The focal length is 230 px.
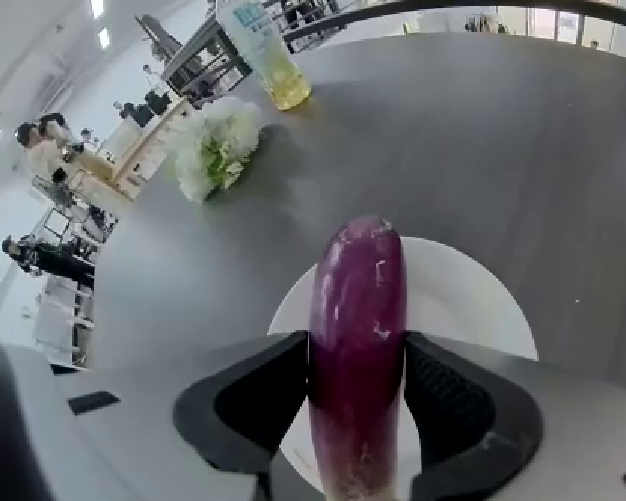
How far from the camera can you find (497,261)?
107 mm

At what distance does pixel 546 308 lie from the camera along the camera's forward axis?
8.3cm

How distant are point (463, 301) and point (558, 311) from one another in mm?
55

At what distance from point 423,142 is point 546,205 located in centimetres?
11.3

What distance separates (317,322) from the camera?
92 millimetres

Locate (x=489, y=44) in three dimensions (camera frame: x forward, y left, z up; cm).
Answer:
(17.9, -23.2, 28.1)

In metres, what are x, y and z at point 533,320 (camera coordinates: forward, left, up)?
(0.085, -0.113, -0.041)

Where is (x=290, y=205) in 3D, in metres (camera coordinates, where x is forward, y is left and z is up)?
(0.220, 0.023, 0.043)

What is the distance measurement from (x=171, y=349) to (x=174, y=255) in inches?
5.07

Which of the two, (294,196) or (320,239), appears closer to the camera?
(320,239)

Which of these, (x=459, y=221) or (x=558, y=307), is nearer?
(x=558, y=307)

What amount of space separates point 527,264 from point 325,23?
2.482 feet

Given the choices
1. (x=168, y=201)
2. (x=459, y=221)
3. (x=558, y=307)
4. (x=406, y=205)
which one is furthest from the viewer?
(x=168, y=201)

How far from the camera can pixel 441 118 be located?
171mm

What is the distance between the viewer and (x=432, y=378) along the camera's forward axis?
7.0cm

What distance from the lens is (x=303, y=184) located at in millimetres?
223

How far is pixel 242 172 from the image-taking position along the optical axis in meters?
0.30

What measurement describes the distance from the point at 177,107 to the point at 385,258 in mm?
1965

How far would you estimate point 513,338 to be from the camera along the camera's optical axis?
8.5 centimetres

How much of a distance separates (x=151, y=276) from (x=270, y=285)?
0.797 ft

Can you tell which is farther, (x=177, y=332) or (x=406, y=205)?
(x=177, y=332)

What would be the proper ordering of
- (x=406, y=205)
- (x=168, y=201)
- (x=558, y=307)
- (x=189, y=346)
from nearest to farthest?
(x=558, y=307) < (x=406, y=205) < (x=189, y=346) < (x=168, y=201)

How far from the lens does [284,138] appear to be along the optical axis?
28.8 centimetres
